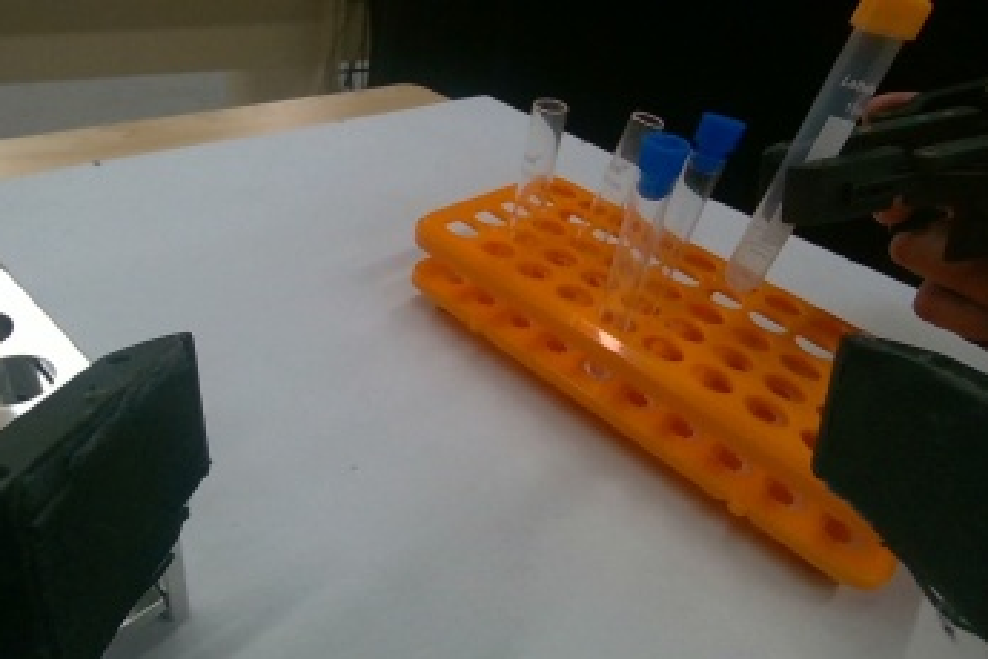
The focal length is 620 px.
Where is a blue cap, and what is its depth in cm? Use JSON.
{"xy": [665, 150], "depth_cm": 21.3}
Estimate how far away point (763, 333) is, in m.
0.280
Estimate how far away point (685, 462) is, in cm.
25.0
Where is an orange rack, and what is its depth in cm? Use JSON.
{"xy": [708, 388], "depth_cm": 25.4}
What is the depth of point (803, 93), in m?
0.969
